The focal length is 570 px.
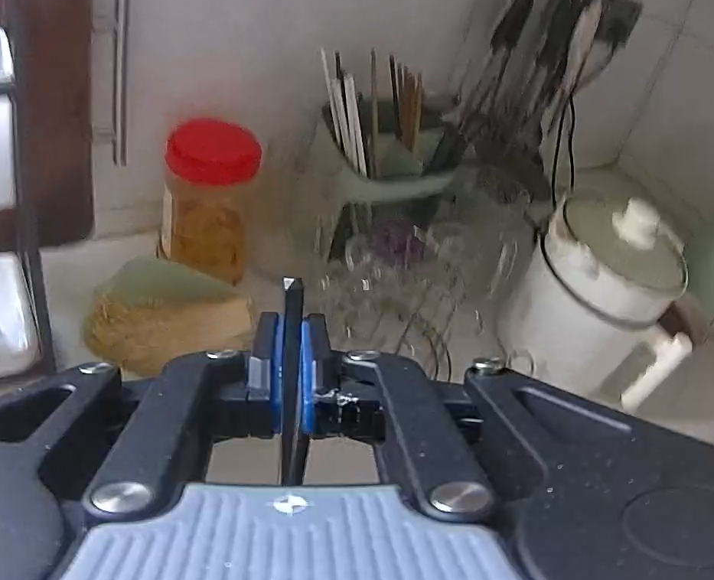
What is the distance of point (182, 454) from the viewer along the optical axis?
0.074m

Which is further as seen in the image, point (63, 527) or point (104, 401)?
point (104, 401)

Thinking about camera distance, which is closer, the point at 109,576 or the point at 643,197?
the point at 109,576

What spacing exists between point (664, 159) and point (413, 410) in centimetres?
124.1

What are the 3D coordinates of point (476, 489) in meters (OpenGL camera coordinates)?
(0.015, -0.026, -0.069)

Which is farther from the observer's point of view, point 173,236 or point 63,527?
point 173,236

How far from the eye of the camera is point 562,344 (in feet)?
1.987

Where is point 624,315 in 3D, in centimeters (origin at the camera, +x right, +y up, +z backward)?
(27.9, -3.5, -55.7)

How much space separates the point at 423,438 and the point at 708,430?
798 millimetres

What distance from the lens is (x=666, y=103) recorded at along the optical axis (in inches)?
41.60

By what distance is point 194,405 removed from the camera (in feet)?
0.283

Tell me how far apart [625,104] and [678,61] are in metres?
0.161

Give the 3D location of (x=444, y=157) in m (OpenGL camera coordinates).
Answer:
(0.108, 0.159, -0.683)

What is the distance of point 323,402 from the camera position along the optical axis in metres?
0.103

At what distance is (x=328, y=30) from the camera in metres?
0.569

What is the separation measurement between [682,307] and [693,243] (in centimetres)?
16.0

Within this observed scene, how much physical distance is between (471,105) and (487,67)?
0.179 ft

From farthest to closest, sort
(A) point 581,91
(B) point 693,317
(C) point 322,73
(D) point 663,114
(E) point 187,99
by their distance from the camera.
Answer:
(D) point 663,114 → (A) point 581,91 → (B) point 693,317 → (C) point 322,73 → (E) point 187,99

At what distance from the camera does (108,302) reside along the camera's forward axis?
486 mm

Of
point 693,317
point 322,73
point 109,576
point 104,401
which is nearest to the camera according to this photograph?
point 109,576

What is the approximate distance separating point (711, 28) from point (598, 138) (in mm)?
348

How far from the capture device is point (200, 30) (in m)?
0.491

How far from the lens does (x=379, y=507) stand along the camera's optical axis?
67mm
